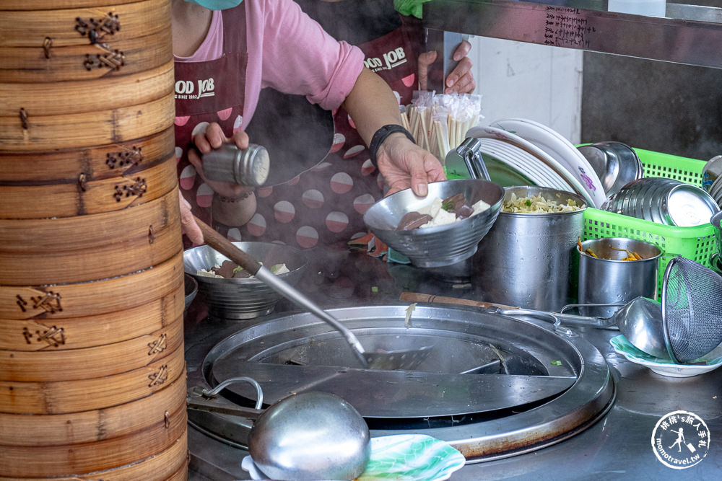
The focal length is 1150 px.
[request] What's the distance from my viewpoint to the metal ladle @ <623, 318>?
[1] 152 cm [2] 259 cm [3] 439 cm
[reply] [1] 152 cm
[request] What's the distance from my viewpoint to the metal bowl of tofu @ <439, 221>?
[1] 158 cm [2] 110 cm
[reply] [1] 158 cm
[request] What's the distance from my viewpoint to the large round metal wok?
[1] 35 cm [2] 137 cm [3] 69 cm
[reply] [2] 137 cm
